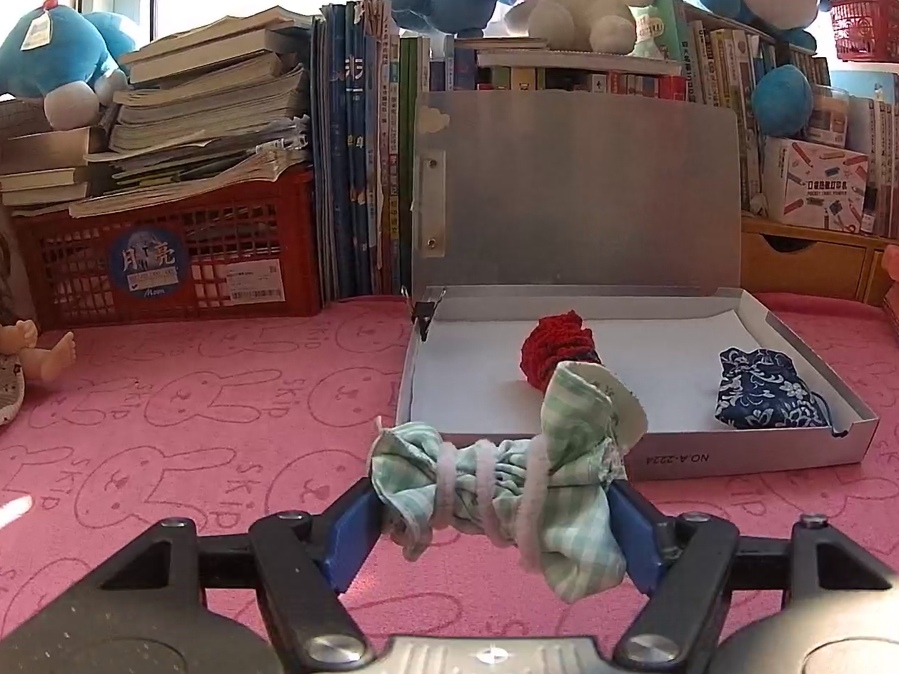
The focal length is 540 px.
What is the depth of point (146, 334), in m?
0.455
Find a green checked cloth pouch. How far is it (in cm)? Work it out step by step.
Position in the image: (506, 481)
Edges: (369, 470), (611, 485)
Apparent size = √((611 − 369)² + (485 − 470)²) = 242 px
Real size ≈ 6.5 cm
Depth = focal length × real size ÷ apparent size = 540 × 6.5 ÷ 242 = 14.5 cm
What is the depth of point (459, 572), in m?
0.230
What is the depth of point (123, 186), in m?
0.409
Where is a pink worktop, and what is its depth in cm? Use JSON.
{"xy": [210, 417], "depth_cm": 33.1}
